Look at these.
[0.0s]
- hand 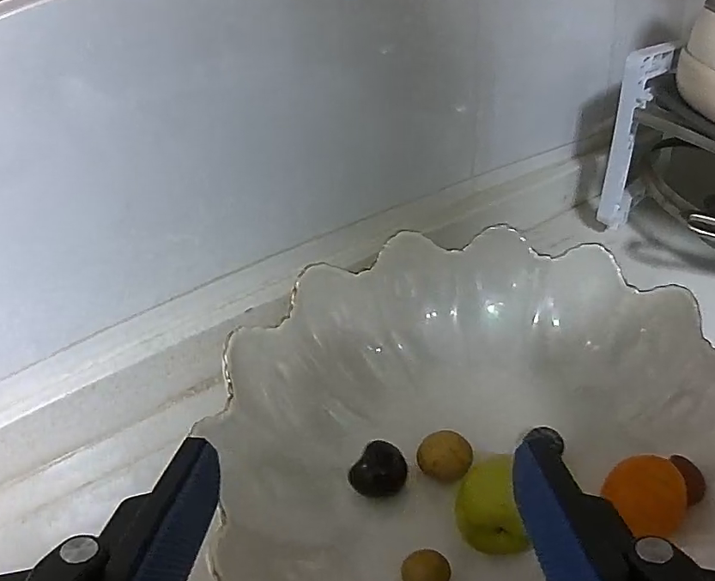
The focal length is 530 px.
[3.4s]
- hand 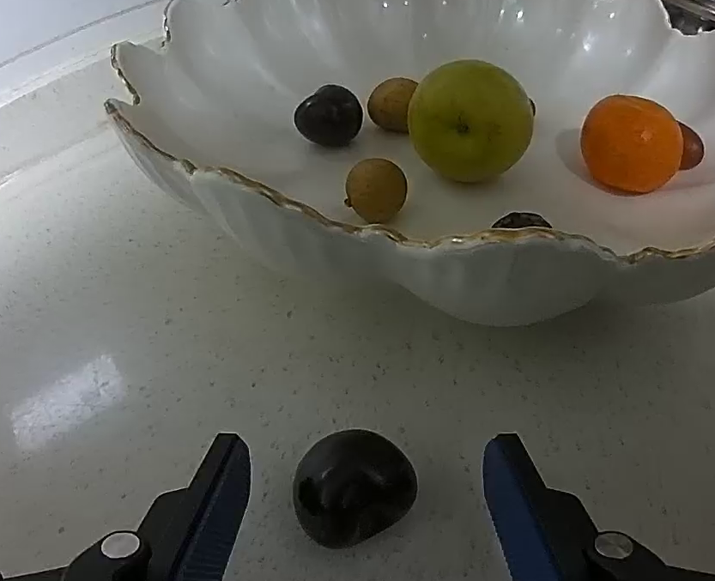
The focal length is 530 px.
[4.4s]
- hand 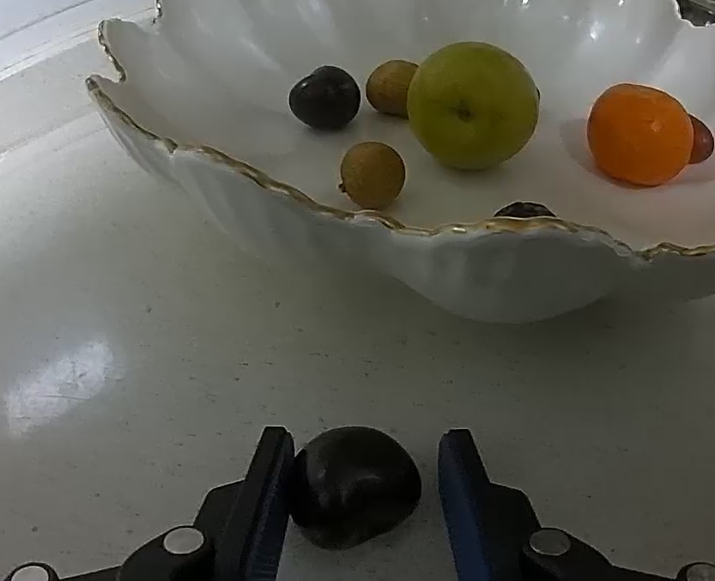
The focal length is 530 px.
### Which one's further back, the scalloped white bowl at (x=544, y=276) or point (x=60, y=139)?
point (x=60, y=139)

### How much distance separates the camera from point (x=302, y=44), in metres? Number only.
0.25

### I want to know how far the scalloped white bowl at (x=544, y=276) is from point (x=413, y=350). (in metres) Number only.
0.06

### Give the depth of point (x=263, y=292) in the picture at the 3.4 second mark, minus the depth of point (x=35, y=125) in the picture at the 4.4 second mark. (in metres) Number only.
-0.07

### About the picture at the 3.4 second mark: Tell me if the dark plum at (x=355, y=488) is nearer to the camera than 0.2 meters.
yes

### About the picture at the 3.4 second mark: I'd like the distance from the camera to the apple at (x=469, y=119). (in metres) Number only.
0.18

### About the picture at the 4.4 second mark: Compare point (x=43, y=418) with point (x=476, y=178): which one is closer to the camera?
point (x=43, y=418)

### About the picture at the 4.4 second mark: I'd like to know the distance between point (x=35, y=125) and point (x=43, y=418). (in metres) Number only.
0.20

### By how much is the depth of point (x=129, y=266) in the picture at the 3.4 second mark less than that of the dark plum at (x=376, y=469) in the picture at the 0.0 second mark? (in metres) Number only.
0.05

